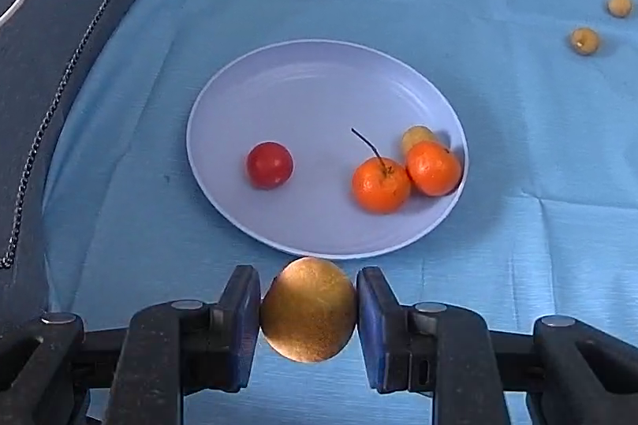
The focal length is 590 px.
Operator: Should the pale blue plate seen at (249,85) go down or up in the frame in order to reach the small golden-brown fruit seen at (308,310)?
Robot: down
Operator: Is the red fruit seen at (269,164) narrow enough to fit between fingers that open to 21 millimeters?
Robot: No
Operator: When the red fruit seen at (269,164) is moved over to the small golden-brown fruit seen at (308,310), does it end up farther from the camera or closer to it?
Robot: closer
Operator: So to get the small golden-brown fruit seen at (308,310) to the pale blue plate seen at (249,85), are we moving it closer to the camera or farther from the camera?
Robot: farther
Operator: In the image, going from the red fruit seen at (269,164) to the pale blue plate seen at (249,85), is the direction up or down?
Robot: up
